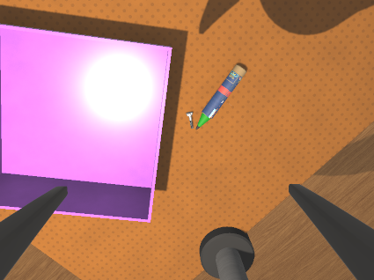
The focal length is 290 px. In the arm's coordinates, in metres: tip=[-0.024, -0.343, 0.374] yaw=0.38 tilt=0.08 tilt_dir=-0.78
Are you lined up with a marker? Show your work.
Marker: at (221, 94)
Going straight down, the gripper lands at: (170, 84)
Error right in the picture ≈ 0.072 m
Error up in the picture ≈ -0.013 m
Picture right, in the arm's axes = (cos(yaw), sin(yaw)) = (cos(0.38), sin(0.38)) = (0.929, 0.371)
Picture up, in the arm's axes = (-sin(yaw), cos(yaw)) = (-0.371, 0.929)
Move = error right × picture right + error up × picture up = 0.072 × (0.929, 0.371) + (-0.013) × (-0.371, 0.929) = (0.072, 0.015) m
Target = tip + move = (-0.024, -0.343) + (0.072, 0.015) = (0.048, -0.328) m
Distance to move = √(0.072² + 0.015²) = 0.074 m
Lined up (within 0.02 m)? 0.074 ≥ 0.02, so no
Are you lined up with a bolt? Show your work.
Bolt: at (190, 118)
Going straight down, the gripper lands at: (170, 84)
Error right in the picture ≈ 0.030 m
Error up in the picture ≈ -0.050 m
Picture right, in the arm's axes = (cos(yaw), sin(yaw)) = (cos(0.38), sin(0.38)) = (0.929, 0.371)
Picture up, in the arm's axes = (-sin(yaw), cos(yaw)) = (-0.371, 0.929)
Move = error right × picture right + error up × picture up = 0.030 × (0.929, 0.371) + (-0.050) × (-0.371, 0.929) = (0.046, -0.035) m
Target = tip + move = (-0.024, -0.343) + (0.046, -0.035) = (0.022, -0.378) m
Distance to move = √(0.046² + (-0.035)²) = 0.058 m
Lined up (within 0.02 m)? 0.058 ≥ 0.02, so no
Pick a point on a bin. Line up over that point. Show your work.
Bin: at (58, 118)
Going straight down, the gripper lands at: (170, 84)
Error right in the picture ≈ -0.164 m
Error up in the picture ≈ -0.047 m
Picture right, in the arm's axes = (cos(yaw), sin(yaw)) = (cos(0.38), sin(0.38)) = (0.929, 0.371)
Picture up, in the arm's axes = (-sin(yaw), cos(yaw)) = (-0.371, 0.929)
Move = error right × picture right + error up × picture up = -0.164 × (0.929, 0.371) + (-0.047) × (-0.371, 0.929) = (-0.135, -0.105) m
Target = tip + move = (-0.024, -0.343) + (-0.135, -0.105) = (-0.159, -0.448) m
Distance to move = √((-0.135)² + (-0.105)²) = 0.171 m
Lined up to begin with (within 0.02 m)? 0.171 ≥ 0.02, so no
